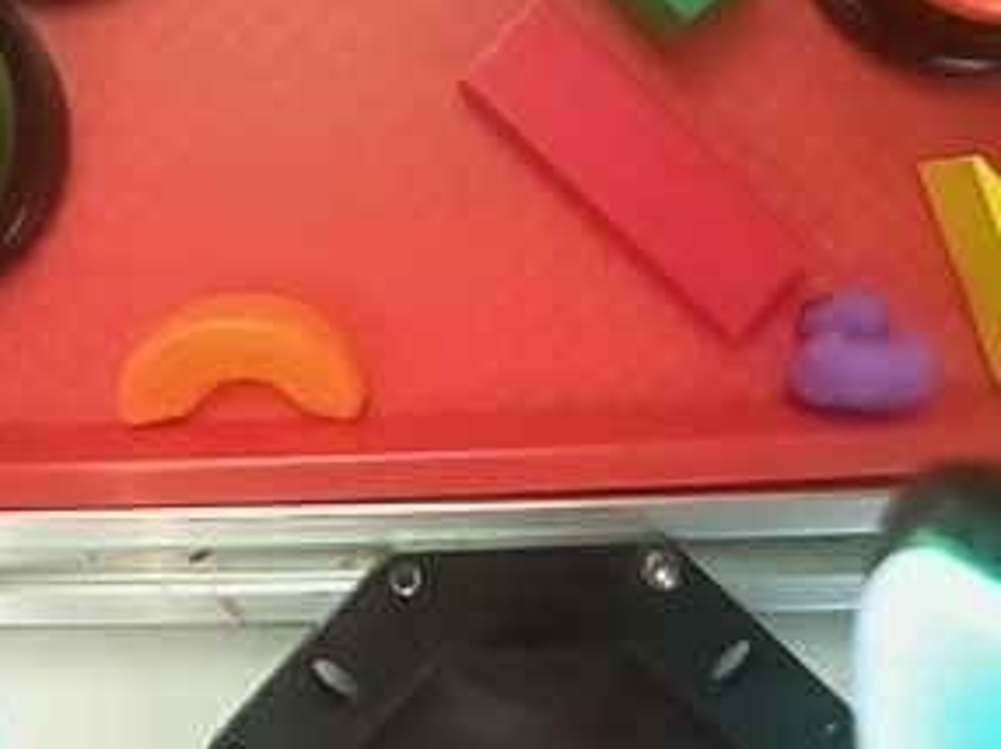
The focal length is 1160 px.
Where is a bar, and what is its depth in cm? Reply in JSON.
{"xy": [628, 166], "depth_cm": 28.1}
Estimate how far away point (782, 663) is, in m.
0.273
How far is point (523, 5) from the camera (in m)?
0.295
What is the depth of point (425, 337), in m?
0.292
